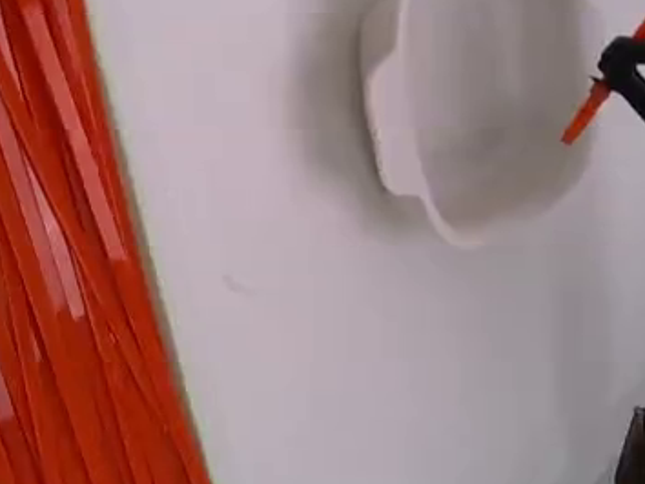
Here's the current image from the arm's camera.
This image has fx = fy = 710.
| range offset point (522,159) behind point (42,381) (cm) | 21.8 |
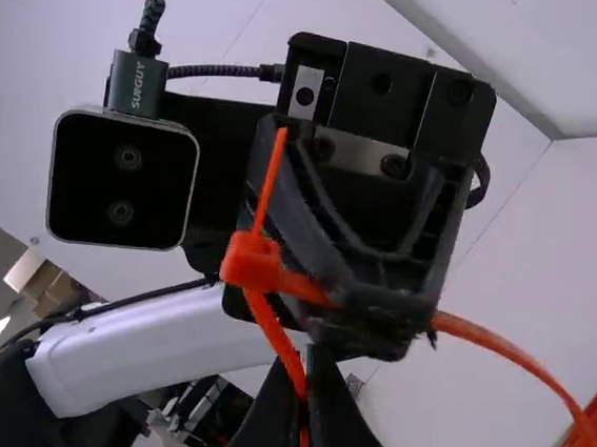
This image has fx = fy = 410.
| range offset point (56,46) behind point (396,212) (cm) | 61.7 |
